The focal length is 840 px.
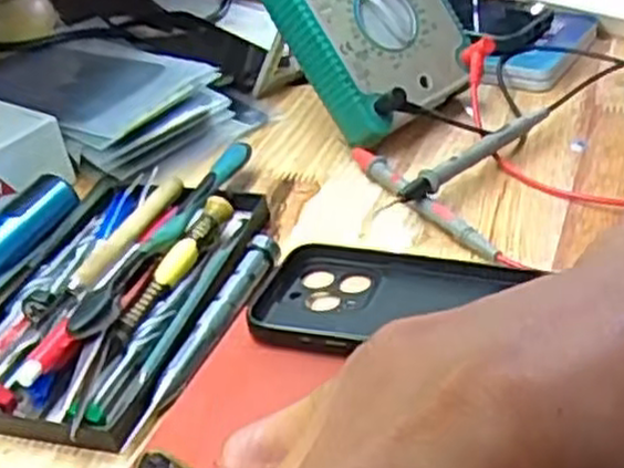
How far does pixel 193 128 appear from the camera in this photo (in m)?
0.53

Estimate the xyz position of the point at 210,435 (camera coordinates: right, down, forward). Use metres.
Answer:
(-0.040, 0.081, 0.339)

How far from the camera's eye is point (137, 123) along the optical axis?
1.640 feet

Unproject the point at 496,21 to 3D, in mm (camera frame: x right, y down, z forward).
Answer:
(144, -165, 651)

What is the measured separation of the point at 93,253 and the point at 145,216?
0.136ft

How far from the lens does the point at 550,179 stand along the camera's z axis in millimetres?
471

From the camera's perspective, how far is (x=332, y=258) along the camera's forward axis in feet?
1.38

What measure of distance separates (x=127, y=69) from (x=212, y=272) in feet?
0.65

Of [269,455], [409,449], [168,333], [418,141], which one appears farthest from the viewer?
[418,141]

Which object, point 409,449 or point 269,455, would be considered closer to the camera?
point 409,449

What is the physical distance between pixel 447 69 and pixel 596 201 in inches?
5.45

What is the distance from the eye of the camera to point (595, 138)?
496 mm

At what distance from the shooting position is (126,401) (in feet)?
1.17

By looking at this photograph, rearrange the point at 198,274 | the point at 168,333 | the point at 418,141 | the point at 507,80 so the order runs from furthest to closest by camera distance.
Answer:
1. the point at 507,80
2. the point at 418,141
3. the point at 198,274
4. the point at 168,333

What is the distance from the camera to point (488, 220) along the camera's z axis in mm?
442

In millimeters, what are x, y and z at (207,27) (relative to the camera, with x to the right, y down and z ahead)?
(-81, -163, 675)

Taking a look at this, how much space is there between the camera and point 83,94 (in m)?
0.54

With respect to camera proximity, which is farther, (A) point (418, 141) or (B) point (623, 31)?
(B) point (623, 31)

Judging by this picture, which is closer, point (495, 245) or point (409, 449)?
point (409, 449)

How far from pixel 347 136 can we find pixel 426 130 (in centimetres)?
5.1

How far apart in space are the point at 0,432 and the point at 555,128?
0.35 metres

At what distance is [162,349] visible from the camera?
37.8 cm
